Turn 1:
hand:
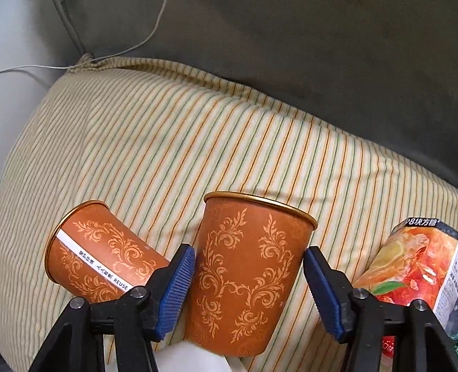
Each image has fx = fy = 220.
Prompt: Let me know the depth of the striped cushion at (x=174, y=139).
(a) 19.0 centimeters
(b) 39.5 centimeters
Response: a

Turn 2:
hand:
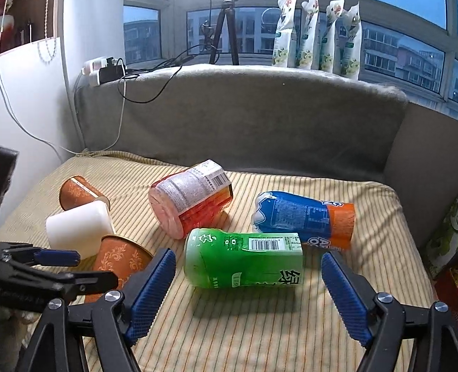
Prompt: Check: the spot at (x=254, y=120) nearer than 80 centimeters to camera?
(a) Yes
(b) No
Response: a

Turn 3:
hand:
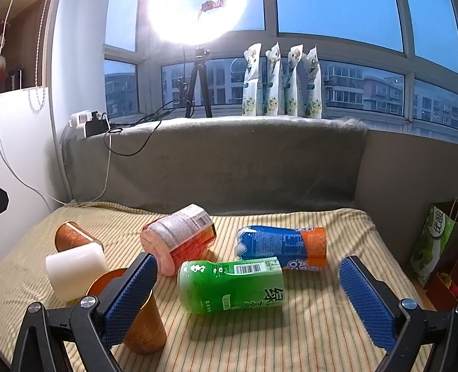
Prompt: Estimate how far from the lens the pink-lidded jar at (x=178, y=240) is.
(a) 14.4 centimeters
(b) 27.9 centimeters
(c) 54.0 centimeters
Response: b

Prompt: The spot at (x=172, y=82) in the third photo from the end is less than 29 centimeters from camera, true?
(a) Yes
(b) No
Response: a

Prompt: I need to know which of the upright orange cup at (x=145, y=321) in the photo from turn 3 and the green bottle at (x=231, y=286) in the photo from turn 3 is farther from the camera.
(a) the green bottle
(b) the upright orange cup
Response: a

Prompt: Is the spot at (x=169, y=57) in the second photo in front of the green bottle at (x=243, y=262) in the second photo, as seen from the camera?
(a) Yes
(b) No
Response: b

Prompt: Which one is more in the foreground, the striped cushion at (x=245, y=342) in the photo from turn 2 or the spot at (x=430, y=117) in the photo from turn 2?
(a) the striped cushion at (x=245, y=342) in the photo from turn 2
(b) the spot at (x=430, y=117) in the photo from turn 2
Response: a

